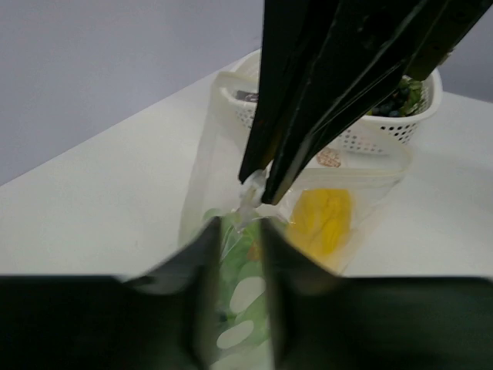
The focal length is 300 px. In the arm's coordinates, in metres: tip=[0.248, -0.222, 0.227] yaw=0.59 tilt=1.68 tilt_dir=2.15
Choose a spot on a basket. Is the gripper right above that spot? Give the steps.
Basket: pixel (401, 127)
Where the gripper would land: (243, 226)
Error right in the image ≈ 0.209 m
Error up in the image ≈ 0.279 m
Image right, in the arm's axes = (cos(yaw), sin(yaw)) = (cos(0.59), sin(0.59)) = (0.831, 0.556)
Image up, in the arm's axes = (-sin(yaw), cos(yaw)) = (-0.556, 0.831)
Move = error right × image right + error up × image up = 0.209 × (0.831, 0.556) + 0.279 × (-0.556, 0.831) = (0.019, 0.348) m
Goal = tip + move = (0.248, -0.222) + (0.019, 0.348) = (0.267, 0.126) m
Length of the move = √(0.019² + 0.348²) = 0.349 m
Lined up (within 0.02 m)? 0.349 ≥ 0.02, so no
